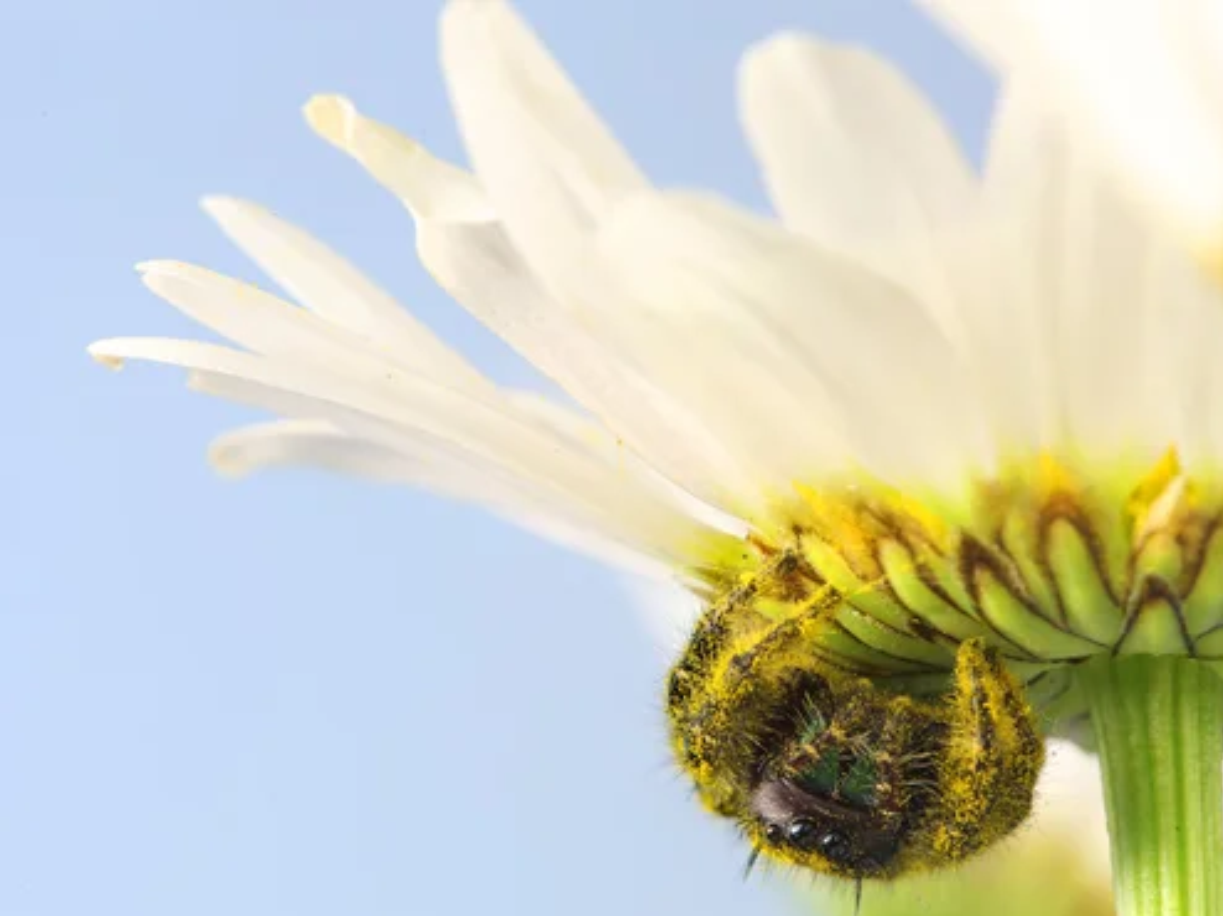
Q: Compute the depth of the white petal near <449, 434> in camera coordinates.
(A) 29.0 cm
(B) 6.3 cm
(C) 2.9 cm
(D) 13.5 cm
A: (B) 6.3 cm
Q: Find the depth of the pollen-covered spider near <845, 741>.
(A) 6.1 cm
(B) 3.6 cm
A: (A) 6.1 cm
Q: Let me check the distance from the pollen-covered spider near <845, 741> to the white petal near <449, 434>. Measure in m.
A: 0.009 m
